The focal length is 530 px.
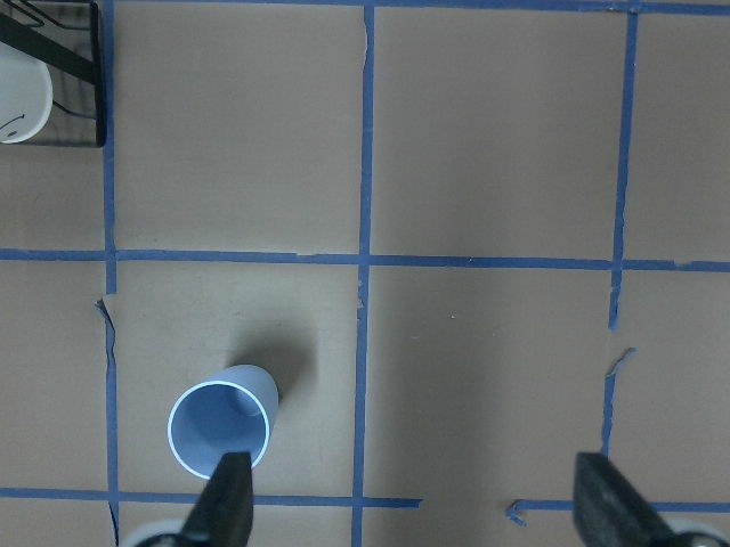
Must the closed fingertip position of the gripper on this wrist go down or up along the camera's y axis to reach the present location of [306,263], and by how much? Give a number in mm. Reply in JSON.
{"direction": "up", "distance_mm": 67}

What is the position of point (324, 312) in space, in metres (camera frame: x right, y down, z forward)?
(-0.044, 0.039, 0.508)

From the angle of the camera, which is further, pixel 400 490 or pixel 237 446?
pixel 400 490

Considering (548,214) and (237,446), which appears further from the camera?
(548,214)

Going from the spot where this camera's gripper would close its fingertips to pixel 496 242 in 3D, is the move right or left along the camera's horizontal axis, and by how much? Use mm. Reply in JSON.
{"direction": "right", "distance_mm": 109}

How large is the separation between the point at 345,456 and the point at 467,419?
0.125m

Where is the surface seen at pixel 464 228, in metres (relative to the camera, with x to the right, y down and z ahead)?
(0.090, -0.042, 0.502)

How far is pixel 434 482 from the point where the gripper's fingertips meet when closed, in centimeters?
39.3

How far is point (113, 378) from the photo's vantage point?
514mm

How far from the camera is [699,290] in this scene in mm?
505

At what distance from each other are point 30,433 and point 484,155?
51.8 centimetres

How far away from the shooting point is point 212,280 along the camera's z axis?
1.661 ft

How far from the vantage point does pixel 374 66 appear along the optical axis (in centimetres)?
49.1

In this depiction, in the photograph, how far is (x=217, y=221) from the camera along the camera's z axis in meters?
0.502

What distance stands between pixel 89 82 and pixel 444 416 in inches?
18.02

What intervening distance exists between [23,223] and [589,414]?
22.66 inches

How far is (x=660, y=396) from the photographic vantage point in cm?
51.3

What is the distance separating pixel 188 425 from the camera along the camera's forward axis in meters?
0.440

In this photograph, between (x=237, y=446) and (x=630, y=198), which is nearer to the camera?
(x=237, y=446)

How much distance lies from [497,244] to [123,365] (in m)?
0.380

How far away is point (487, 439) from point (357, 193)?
0.889ft

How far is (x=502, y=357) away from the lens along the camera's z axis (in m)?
0.511

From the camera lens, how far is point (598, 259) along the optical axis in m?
0.504

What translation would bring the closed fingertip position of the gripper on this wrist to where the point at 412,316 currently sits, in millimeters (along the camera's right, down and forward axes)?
(29, -16, 348)

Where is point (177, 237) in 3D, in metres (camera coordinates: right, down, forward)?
(-0.184, -0.033, 0.503)
